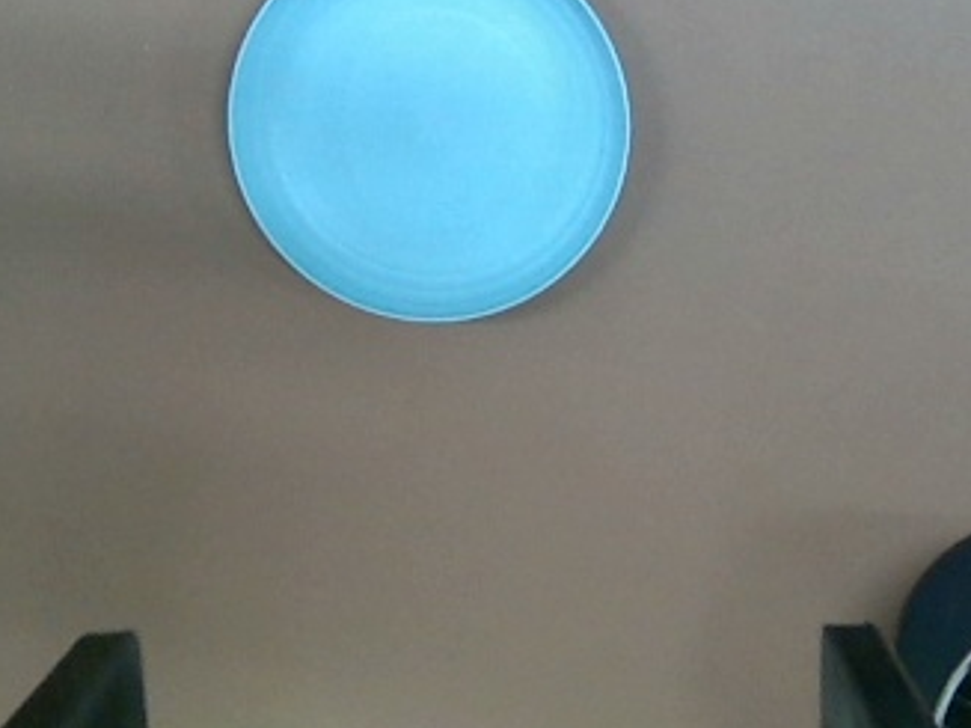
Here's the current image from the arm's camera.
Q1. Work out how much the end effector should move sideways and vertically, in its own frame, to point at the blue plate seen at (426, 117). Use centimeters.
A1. left 5.5 cm, up 6.5 cm

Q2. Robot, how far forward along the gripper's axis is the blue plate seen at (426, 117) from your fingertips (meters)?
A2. roughly 0.436 m

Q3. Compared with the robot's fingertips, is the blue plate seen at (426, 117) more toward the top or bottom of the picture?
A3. top

